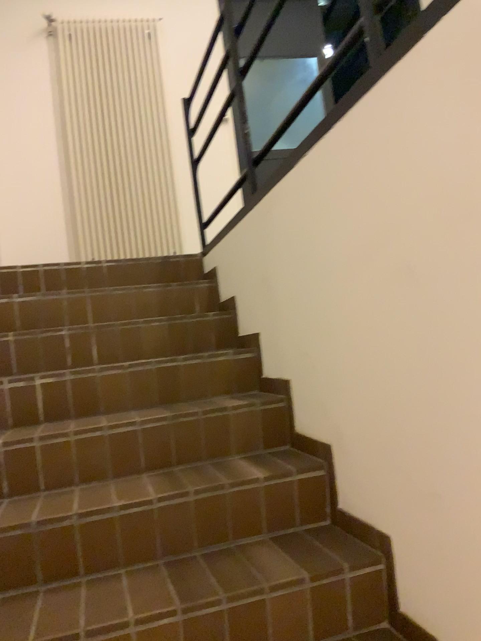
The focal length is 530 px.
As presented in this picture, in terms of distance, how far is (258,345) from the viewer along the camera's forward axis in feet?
7.13

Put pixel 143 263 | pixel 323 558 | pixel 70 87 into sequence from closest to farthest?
pixel 323 558 → pixel 143 263 → pixel 70 87

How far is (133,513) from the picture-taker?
57.4 inches

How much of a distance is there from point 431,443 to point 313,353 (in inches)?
24.0

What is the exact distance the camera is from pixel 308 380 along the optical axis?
1.76m

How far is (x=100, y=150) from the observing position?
13.3 feet

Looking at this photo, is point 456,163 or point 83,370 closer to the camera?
point 456,163

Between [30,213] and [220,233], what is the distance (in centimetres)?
193

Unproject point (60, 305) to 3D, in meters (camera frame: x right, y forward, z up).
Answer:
(-0.85, 2.52, 0.04)

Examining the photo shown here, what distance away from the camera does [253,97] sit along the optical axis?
458cm

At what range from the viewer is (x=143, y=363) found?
2088mm

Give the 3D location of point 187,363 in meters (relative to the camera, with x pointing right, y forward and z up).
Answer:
(-0.20, 2.09, -0.19)

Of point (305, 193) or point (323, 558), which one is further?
point (305, 193)

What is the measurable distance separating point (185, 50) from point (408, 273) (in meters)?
3.72

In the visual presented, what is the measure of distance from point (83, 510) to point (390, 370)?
90 cm

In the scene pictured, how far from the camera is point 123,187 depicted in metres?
4.05

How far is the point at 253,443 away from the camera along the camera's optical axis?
1878mm

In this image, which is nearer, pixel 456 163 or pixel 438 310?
pixel 456 163

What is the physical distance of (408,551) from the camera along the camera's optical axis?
1.26m

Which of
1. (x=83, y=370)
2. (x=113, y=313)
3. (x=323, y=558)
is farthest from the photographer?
(x=113, y=313)

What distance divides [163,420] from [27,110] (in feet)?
10.7

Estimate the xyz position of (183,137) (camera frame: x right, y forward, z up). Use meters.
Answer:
(-0.44, 4.13, 1.36)

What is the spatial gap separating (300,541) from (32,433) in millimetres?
887
